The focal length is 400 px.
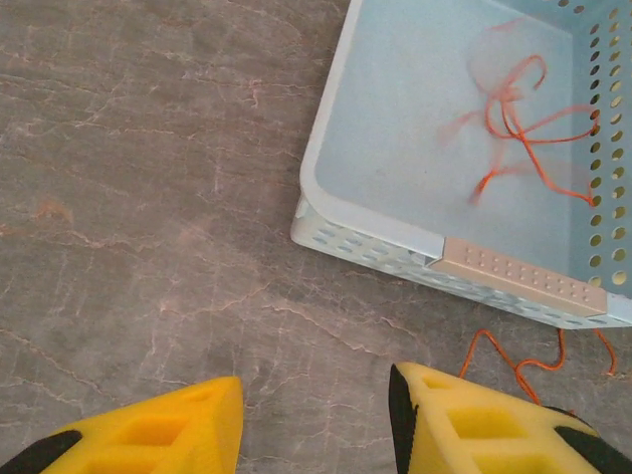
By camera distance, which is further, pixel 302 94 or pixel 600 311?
pixel 302 94

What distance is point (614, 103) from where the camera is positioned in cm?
28.8

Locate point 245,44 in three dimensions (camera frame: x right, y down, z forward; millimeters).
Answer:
(-49, -133, 272)

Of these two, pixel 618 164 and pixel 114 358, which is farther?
pixel 618 164

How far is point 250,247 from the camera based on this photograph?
0.23 m

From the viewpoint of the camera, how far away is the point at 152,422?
2.79 inches

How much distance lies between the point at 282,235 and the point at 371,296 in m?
0.06

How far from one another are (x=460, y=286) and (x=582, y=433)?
0.17 m

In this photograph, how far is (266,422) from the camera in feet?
0.67

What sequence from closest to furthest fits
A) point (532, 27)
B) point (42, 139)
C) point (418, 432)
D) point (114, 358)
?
point (418, 432), point (114, 358), point (42, 139), point (532, 27)

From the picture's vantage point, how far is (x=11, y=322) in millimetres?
190

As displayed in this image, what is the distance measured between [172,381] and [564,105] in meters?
0.35

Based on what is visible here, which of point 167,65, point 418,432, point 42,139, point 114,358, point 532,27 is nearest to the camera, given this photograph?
point 418,432

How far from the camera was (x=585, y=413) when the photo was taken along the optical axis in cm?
24.8

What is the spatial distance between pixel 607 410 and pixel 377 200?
7.81 inches

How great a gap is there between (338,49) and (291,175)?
0.285 feet

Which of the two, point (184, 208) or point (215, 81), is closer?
point (184, 208)

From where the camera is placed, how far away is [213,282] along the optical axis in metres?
0.22

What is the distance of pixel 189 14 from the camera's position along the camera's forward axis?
26.8cm

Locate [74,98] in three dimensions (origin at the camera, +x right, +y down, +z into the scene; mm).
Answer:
(-143, -82, 231)

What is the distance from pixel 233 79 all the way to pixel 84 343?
18.2 cm

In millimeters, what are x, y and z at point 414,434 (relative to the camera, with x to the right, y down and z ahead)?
(18, 36, 72)

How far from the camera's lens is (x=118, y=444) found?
6.4 centimetres
